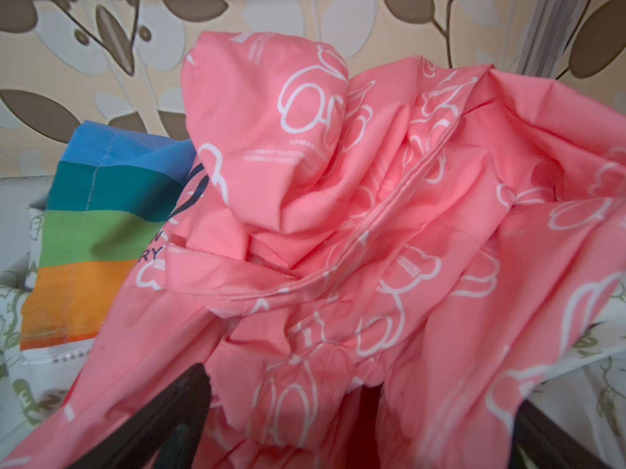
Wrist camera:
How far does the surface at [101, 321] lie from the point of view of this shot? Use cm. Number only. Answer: 16.0
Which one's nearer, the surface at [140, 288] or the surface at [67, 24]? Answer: surface at [140, 288]
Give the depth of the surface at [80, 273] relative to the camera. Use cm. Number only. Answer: 16.7
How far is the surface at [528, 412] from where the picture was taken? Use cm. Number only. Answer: 6.1
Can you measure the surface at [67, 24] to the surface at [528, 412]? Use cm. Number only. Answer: 59.4
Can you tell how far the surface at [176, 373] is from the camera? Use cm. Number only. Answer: 11.1
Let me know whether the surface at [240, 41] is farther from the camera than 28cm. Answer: No.
